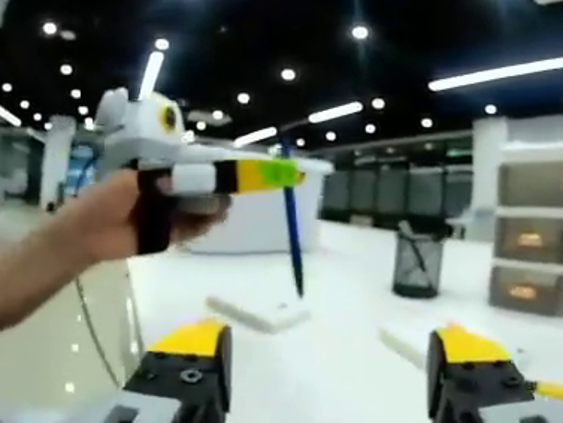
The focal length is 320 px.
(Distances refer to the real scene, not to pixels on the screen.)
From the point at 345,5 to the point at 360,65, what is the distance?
1.287 m

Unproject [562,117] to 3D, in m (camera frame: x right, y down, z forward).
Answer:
(4.510, -1.461, 3.466)

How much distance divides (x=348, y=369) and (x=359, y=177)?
5.691 metres

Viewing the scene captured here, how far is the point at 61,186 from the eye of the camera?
5.834 m

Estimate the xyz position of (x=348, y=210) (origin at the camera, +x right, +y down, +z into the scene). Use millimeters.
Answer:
(1251, -22, 5843)

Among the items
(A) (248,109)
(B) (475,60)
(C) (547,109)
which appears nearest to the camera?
(B) (475,60)

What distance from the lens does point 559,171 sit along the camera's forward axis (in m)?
0.264

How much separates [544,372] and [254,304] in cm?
32.3

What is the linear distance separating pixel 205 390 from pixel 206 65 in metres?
4.758

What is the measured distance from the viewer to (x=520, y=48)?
245.3 centimetres

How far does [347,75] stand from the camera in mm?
4153

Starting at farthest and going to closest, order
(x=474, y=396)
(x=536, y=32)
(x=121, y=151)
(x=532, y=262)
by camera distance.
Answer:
(x=536, y=32), (x=532, y=262), (x=121, y=151), (x=474, y=396)

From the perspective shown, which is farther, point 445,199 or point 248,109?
point 248,109

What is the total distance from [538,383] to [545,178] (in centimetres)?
24.7

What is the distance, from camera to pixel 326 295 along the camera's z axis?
0.471 m

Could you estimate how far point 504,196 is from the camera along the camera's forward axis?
33.6 centimetres

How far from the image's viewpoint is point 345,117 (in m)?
5.585

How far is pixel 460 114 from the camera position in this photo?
15.468 feet

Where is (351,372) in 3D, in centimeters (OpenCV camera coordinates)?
(5.5, 14.0, 24.3)

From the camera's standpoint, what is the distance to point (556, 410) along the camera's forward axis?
0.134 feet

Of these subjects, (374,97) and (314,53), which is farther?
(374,97)

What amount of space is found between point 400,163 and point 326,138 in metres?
1.524

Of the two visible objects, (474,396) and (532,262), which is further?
(532,262)
